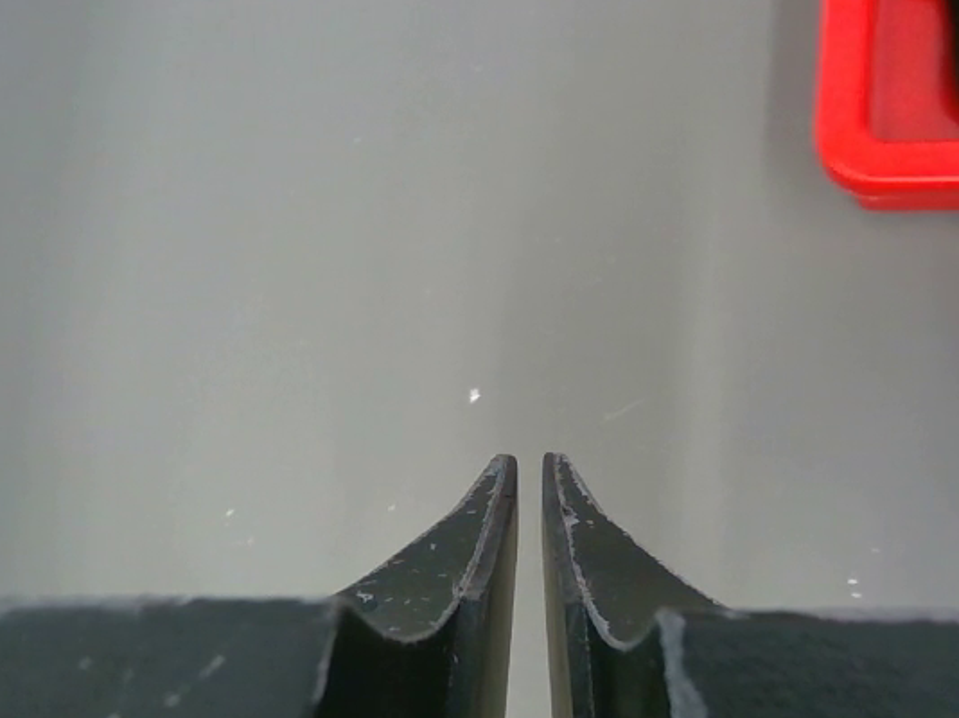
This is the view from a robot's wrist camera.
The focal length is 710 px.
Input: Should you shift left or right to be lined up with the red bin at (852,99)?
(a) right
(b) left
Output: (a) right
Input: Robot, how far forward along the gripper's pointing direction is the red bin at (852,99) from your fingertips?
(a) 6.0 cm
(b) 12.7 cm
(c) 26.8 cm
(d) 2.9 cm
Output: (b) 12.7 cm
